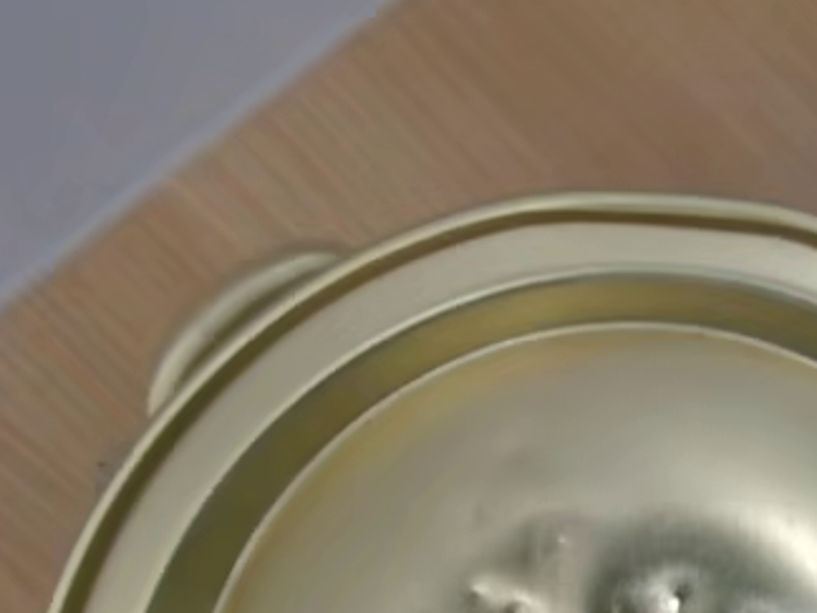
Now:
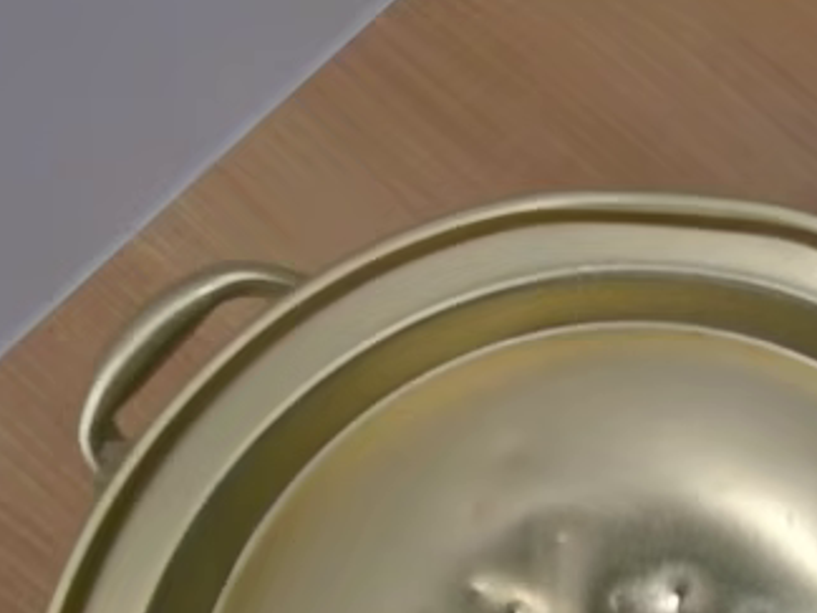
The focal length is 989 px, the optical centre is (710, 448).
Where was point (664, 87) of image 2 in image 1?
[718, 76]
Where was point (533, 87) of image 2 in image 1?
[586, 62]
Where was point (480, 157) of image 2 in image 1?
[528, 129]
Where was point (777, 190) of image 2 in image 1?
out of view
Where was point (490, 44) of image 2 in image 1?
[545, 13]
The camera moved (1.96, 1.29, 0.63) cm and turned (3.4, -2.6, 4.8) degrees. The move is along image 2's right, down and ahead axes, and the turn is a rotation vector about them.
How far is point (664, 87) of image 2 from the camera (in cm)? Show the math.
In image 1: (718, 76)
Lens distortion: small
Corrected for the turn = (718, 76) rotated by (-3.4, 2.6, -4.8) degrees = (734, 140)
Shift in x = 734 - 664 = 70 px
Pixels from centre = 734 - 710 = 24 px
Depth = (focal length * move right - pixels from centre * move ahead) / shift = (989 * 1.96 - 24 * 0.63) / 70 = (1938.44 - 15.12) / 70 = 1923.32 / 70 = 27.5 cm
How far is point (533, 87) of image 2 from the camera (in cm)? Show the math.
In image 1: (586, 62)
Lens distortion: small
Corrected for the turn = (586, 62) rotated by (-3.4, 2.6, -4.8) degrees = (605, 139)
Shift in x = 605 - 533 = 72 px
Pixels from centre = 605 - 710 = -105 px
Depth = (focal length * move right - pixels from centre * move ahead) / shift = (989 * 1.96 - (-105) * 0.63) / 72 = (1938.44 - (-66.15)) / 72 = 2004.59 / 72 = 27.8 cm
